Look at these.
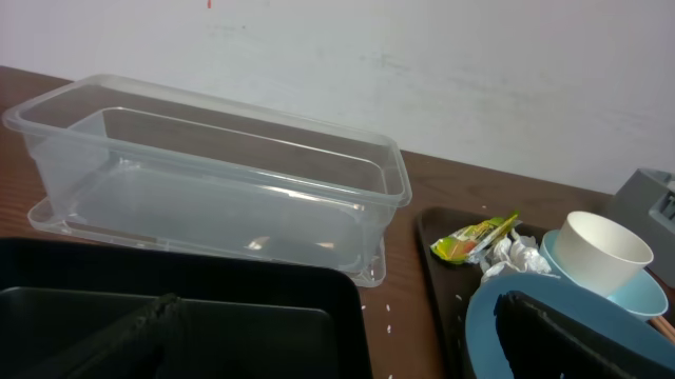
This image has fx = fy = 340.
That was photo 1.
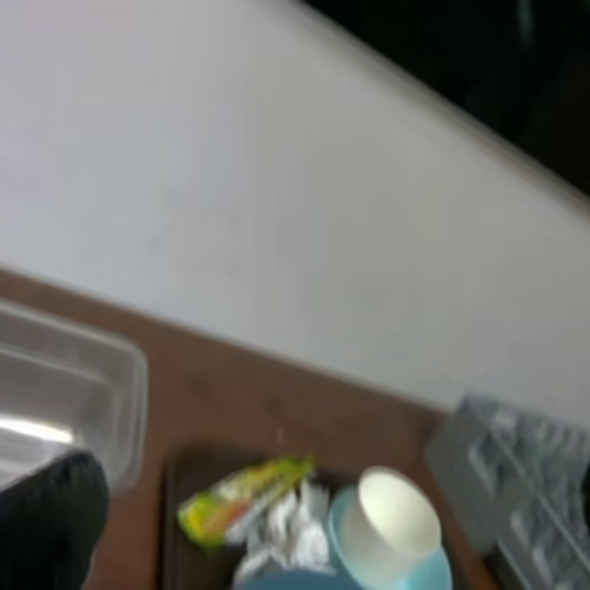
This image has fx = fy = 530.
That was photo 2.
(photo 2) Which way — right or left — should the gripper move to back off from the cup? left
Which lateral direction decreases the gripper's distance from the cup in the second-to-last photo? right
